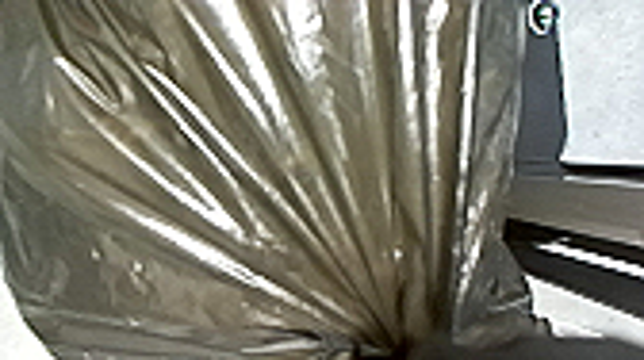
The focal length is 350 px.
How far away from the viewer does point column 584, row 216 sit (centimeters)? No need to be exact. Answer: 20
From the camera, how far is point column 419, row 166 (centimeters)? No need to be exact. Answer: 13
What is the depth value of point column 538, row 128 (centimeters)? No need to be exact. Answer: 53
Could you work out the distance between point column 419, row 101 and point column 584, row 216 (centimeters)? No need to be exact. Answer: 15
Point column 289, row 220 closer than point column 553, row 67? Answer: Yes
